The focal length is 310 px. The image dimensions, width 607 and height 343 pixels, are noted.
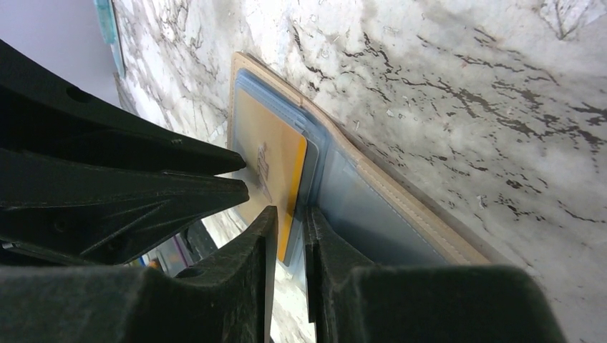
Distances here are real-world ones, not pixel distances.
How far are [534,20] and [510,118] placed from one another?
2.1cm

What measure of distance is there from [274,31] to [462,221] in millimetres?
111

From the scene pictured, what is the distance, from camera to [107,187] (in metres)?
0.12

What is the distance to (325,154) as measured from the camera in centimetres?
12.5

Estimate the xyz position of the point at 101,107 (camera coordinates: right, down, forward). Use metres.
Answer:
(-0.089, -0.029, 0.134)

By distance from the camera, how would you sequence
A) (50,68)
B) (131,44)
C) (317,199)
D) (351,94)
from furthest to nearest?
(50,68)
(131,44)
(317,199)
(351,94)

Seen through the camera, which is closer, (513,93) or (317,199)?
(513,93)

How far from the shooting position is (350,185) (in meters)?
0.12

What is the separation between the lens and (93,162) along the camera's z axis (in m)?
0.14

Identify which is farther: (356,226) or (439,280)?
(356,226)

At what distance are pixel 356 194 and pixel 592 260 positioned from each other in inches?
2.66

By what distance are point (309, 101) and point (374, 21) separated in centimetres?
4.5

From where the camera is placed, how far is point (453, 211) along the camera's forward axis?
9.2cm

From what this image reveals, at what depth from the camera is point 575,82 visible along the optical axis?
0.06 m

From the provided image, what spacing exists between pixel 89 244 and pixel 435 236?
14.6cm

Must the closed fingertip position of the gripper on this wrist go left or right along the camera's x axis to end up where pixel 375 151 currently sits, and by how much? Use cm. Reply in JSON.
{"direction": "right", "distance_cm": 3.2}

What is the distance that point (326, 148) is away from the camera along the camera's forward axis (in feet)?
0.41

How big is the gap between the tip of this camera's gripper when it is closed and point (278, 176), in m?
0.02

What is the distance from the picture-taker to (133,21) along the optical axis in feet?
1.18

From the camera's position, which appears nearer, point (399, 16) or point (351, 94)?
point (399, 16)

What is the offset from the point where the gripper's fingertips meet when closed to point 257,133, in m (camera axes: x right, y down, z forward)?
(-0.018, -0.039, 0.013)

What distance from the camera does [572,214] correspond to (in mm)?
68

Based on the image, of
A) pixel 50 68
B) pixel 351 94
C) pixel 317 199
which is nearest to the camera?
pixel 351 94

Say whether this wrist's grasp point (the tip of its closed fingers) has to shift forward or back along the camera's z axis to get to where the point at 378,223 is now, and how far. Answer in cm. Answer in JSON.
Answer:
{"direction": "back", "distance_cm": 3.7}

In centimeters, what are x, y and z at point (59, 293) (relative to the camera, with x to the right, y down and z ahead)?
(-2.6, 1.2, 3.2)

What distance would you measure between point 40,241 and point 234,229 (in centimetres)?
15.2

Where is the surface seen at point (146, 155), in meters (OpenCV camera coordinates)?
(-0.077, -0.009, 0.149)
